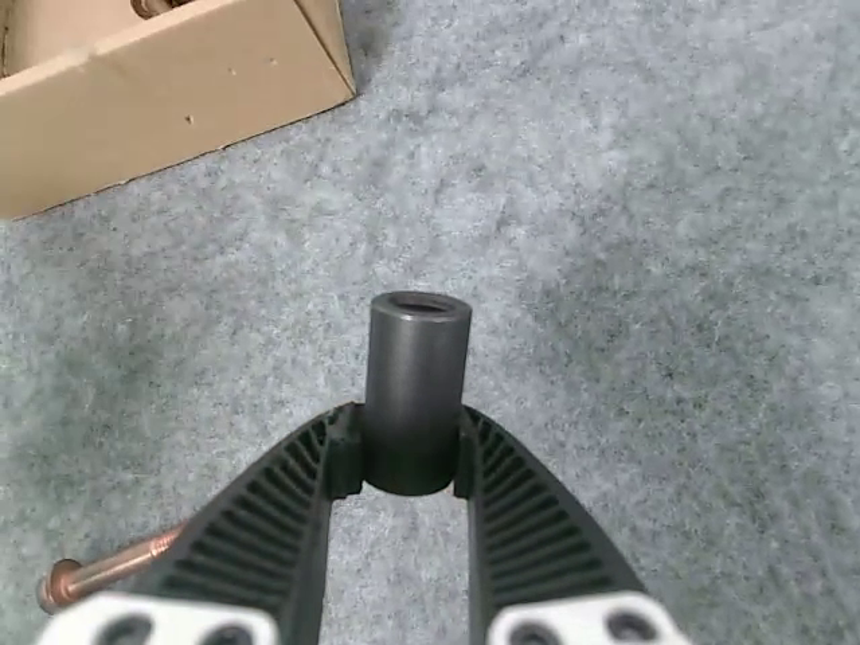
Please tell me how long the dark sleeve is. (Unit: centimeters) Just the number.
=> 4.2
Exceeds 4 cm in width: the dark sleeve?
=> nope
How far is the cardboard box from where the picture was taken? (Unit: centimeters) Just the number.
=> 24.0
What depth does the camera see the dark sleeve at? (Unit: centimeters) Just the number.
=> 11.8
